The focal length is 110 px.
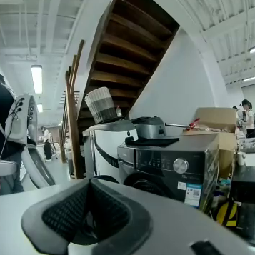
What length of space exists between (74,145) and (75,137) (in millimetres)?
152

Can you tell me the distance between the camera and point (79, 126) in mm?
2018

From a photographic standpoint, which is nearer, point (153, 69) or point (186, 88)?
point (186, 88)

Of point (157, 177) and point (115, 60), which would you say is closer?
point (157, 177)

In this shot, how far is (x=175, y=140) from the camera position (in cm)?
75.6

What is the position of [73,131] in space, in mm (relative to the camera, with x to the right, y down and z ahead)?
(-1003, 83, 1841)

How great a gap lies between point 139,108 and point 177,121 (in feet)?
2.744

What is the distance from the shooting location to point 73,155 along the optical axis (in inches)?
71.26

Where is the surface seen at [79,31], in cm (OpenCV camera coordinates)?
(-55.0, -132.0, 106.5)

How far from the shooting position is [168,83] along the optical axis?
1.907 m

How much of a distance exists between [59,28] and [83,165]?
7.966 ft

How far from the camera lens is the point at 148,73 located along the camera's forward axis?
2.008 meters

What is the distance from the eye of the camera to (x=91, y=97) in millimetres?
1321

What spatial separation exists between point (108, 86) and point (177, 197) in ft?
6.108

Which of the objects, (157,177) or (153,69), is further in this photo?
(153,69)

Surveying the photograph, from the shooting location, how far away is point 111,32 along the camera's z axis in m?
1.154

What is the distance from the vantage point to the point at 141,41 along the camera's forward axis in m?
1.461

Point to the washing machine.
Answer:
(173,159)
